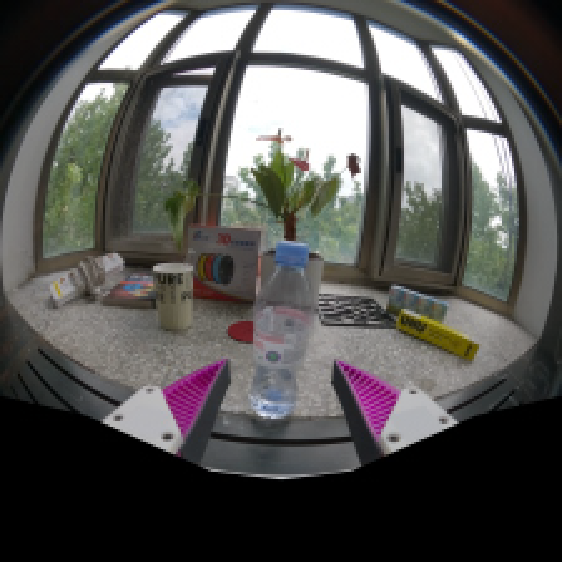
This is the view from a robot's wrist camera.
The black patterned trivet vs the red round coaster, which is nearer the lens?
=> the red round coaster
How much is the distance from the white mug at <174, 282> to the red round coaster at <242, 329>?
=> 17.7 centimeters
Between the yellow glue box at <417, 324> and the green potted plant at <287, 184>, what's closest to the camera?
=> the yellow glue box
